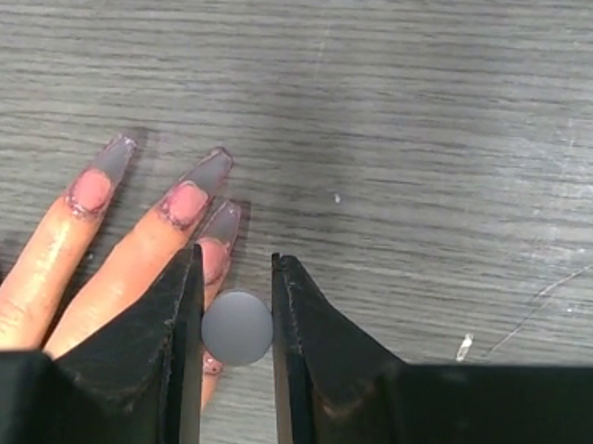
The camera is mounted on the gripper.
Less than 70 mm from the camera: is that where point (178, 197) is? no
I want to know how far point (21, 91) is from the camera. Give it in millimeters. 173 mm
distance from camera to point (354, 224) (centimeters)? 17.1 cm
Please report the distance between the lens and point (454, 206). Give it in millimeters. 166 mm
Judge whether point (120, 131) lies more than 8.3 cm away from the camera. yes
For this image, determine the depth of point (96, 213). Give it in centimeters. 16.4 cm
